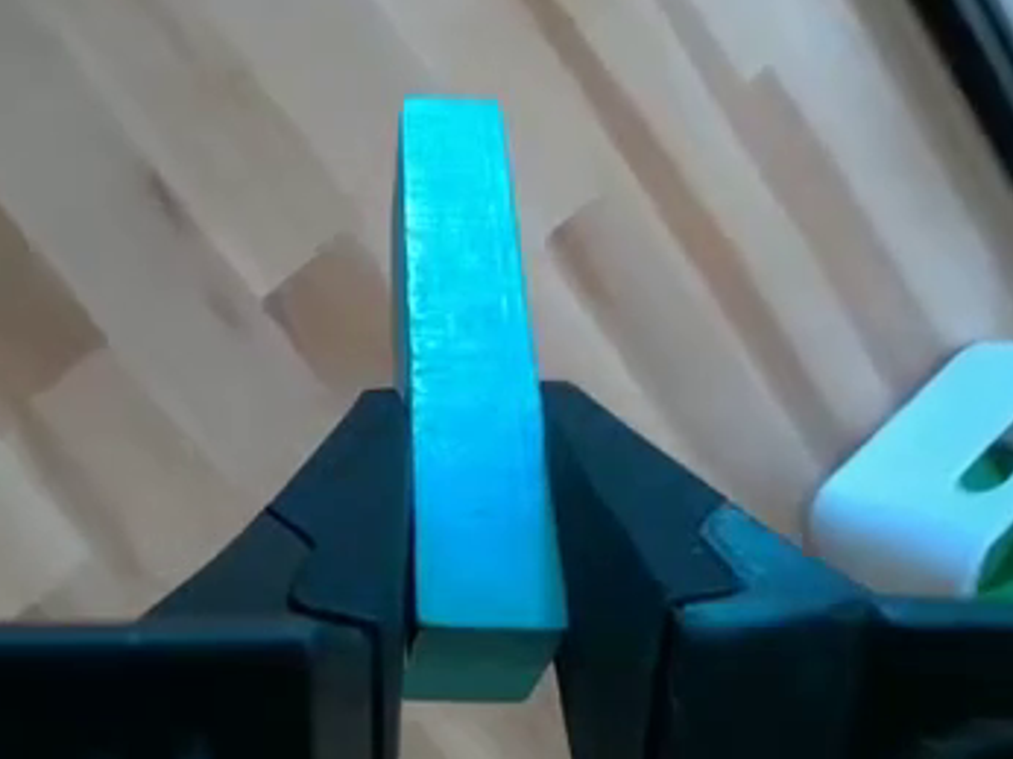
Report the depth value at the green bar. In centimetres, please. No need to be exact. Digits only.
10

